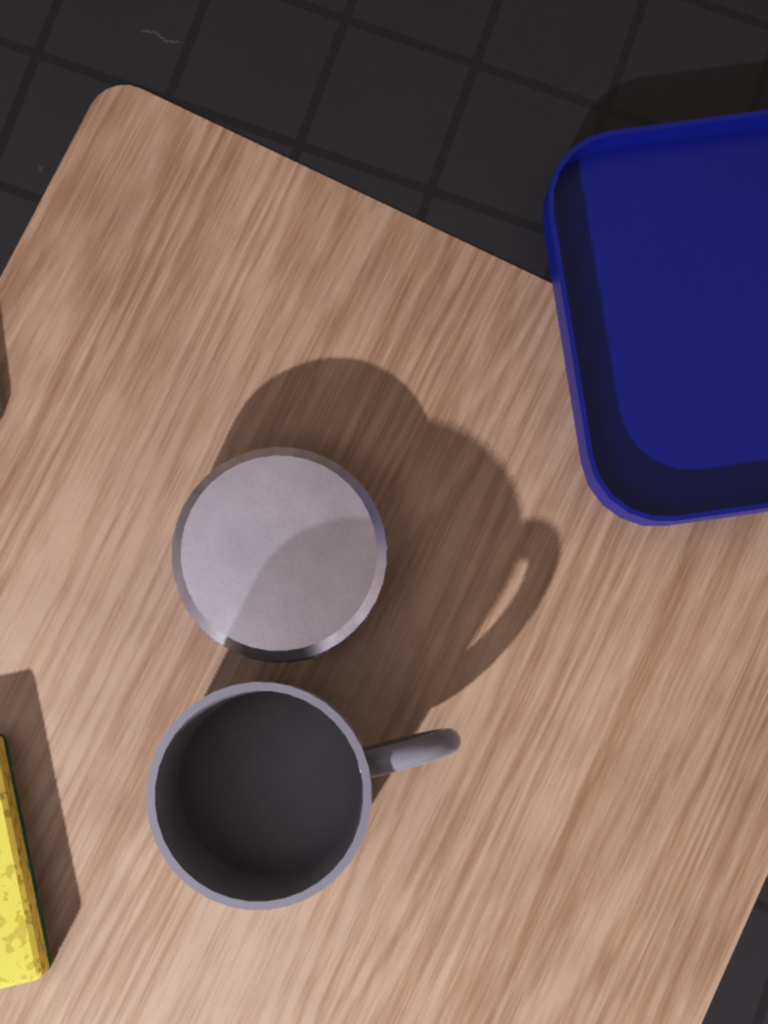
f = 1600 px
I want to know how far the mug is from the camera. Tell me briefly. Estimated at 64.7 cm.
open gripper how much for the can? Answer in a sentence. My estimate is 8.4 cm.
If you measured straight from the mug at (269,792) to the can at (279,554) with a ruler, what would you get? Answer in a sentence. It's about 9.9 cm.
